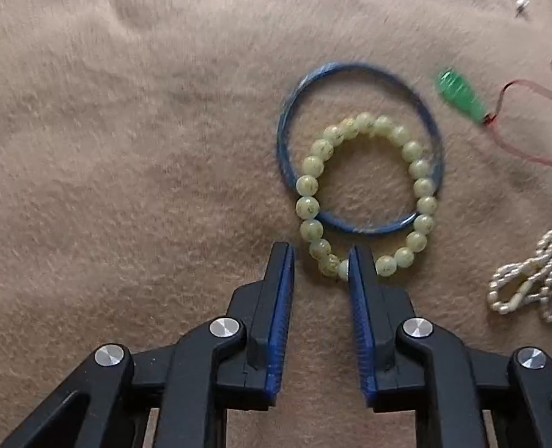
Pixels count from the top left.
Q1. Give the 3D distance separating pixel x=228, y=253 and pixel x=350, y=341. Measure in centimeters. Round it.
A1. 5 centimeters

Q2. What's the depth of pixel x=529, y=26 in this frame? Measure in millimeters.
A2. 179 millimeters

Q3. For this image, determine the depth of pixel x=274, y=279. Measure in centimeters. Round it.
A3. 10 centimeters

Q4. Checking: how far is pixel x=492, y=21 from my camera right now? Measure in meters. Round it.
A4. 0.17 meters

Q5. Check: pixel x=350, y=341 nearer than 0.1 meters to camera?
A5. No

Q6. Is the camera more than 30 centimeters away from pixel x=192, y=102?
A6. No

